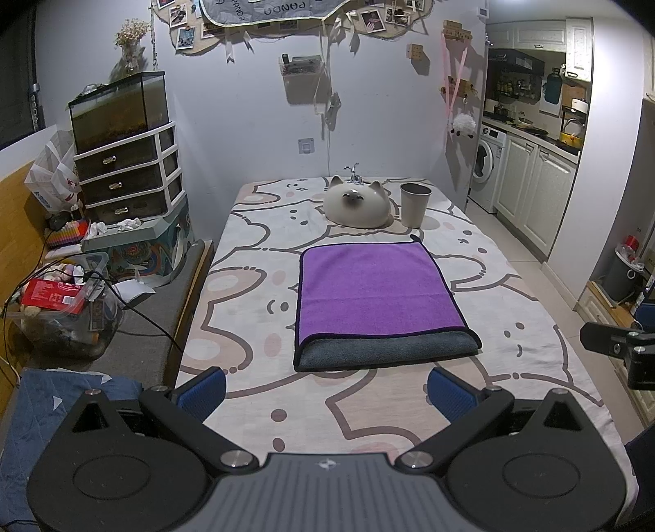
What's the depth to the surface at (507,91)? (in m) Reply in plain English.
The z-distance from the camera to the surface at (507,91) is 2.240 meters.
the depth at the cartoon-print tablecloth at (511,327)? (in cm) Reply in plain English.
The z-distance from the camera to the cartoon-print tablecloth at (511,327) is 49.7 centimeters.
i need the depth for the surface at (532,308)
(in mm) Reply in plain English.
The surface at (532,308) appears at a camera distance of 535 millimeters.
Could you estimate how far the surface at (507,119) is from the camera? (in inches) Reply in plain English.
The camera sees the surface at (507,119) at a depth of 86.7 inches.
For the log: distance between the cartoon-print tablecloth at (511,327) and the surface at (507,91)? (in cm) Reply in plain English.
The distance from the cartoon-print tablecloth at (511,327) to the surface at (507,91) is 324.4 centimeters.
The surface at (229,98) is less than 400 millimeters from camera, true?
nope
